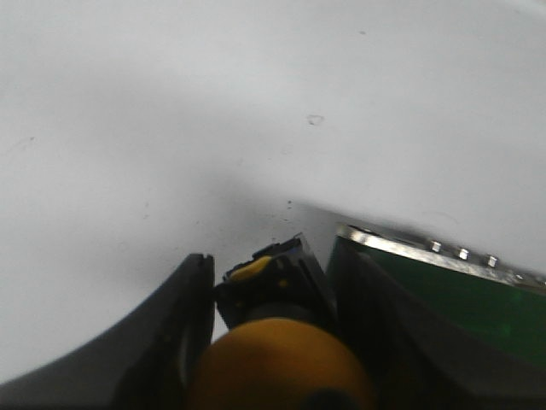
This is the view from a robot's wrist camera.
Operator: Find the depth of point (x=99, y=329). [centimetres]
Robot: 23.1 centimetres
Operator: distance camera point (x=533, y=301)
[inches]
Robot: 7.3 inches
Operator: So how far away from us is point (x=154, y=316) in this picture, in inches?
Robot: 3.4 inches
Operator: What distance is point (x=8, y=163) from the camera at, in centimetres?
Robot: 21.9 centimetres
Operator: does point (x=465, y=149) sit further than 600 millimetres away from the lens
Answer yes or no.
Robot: No
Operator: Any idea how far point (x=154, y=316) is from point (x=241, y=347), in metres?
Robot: 0.020 metres
